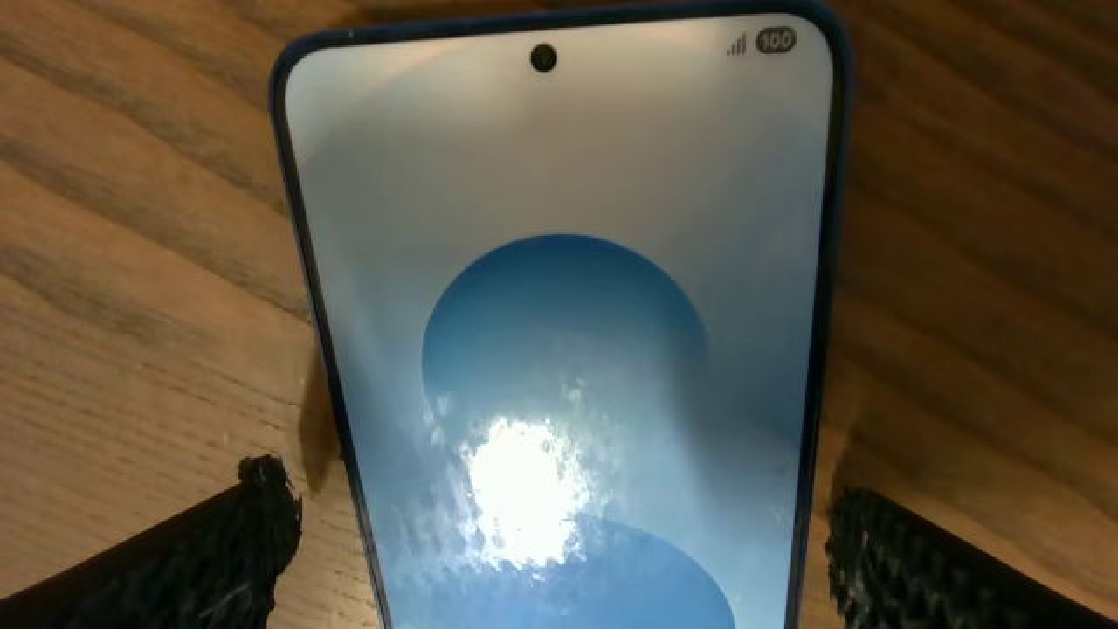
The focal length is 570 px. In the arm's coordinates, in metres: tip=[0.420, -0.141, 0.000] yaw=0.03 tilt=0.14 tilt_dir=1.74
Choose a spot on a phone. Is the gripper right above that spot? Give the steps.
Phone: pixel (565, 168)
Going straight down, the gripper lands at: (558, 509)
Error right in the image ≈ 0.001 m
Error up in the image ≈ 0.056 m
Image right, in the arm's axes = (cos(yaw), sin(yaw)) = (cos(0.03), sin(0.03)) = (1.000, 0.030)
Image up, in the arm's axes = (-sin(yaw), cos(yaw)) = (-0.030, 1.000)
Move = error right × image right + error up × image up = 0.001 × (1.000, 0.030) + 0.056 × (-0.030, 1.000) = (-0.001, 0.056) m
New position = tip + move = (0.420, -0.141) + (-0.001, 0.056) = (0.419, -0.085) m
Length of the move = √((-0.001)² + 0.056²) = 0.056 m
Lined up (within 0.02 m)? 0.056 ≥ 0.02, so no
